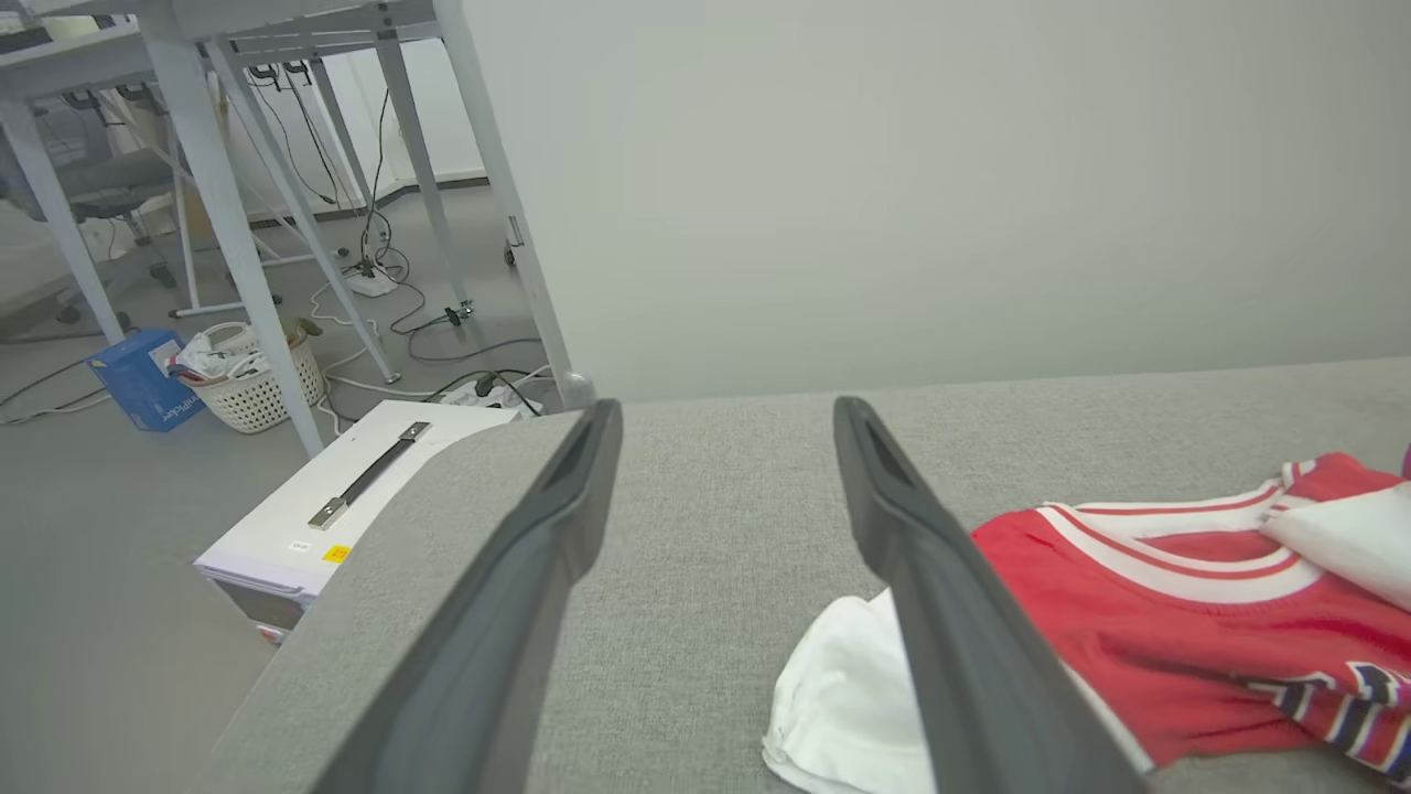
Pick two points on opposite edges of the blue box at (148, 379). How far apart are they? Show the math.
True size ≈ 21.3 cm
Endpoints: (126, 338), (174, 426)
Size in pixels = √((174 − 126)² + (426 − 338)²) = 100 px
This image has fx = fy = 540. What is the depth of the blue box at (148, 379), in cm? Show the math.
Depth = focal length × true size ÷ size in pixels = 540 × 21.3 ÷ 100 = 115.0 cm
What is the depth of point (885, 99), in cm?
49.0
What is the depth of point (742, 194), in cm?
55.5
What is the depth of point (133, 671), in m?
0.695
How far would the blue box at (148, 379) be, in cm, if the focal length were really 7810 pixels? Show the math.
Depth = focal length × true size ÷ size in pixels = 7810 × 21.3 ÷ 100 = 1663.5 cm
